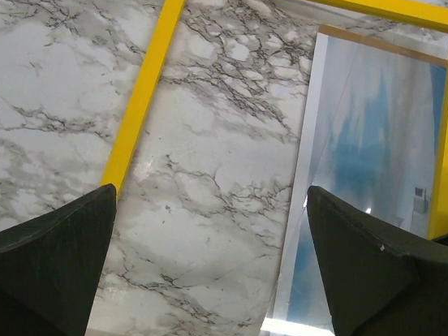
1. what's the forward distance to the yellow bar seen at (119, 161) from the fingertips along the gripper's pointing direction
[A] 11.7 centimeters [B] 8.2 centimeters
[A]
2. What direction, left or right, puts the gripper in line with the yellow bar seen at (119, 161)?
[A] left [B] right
[A]
